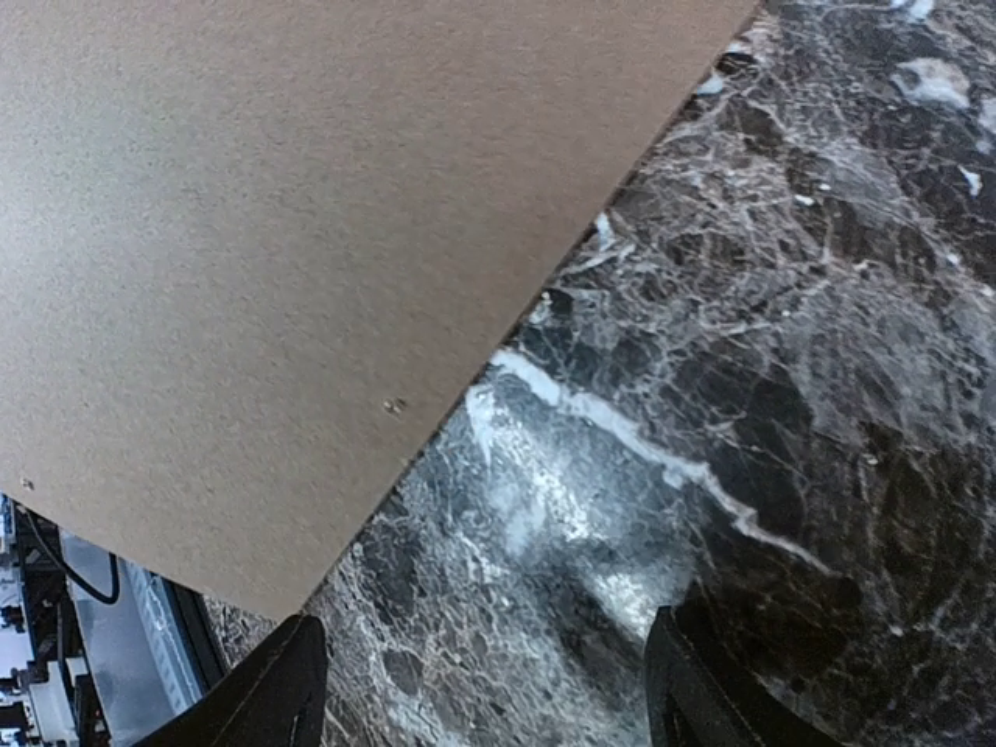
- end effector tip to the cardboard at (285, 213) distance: 0.10 meters
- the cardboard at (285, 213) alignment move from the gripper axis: 0.05 meters to the left, then 0.07 meters up
